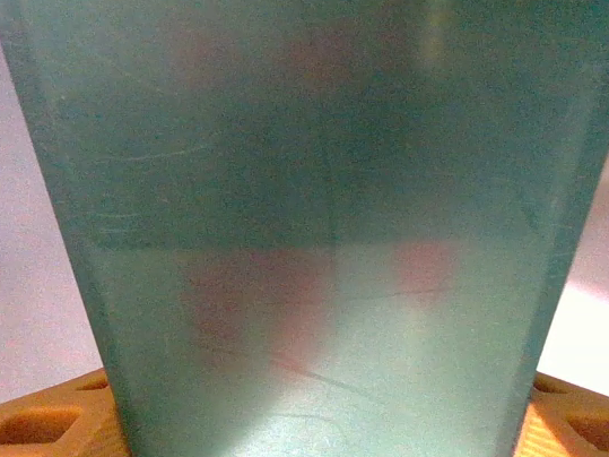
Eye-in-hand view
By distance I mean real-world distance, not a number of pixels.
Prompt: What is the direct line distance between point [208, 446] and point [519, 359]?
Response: Roughly 52 millimetres.

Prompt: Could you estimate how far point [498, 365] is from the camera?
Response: Roughly 65 millimetres.

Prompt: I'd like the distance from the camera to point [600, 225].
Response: Roughly 125 millimetres.

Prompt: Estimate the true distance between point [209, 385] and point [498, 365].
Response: Roughly 44 millimetres.

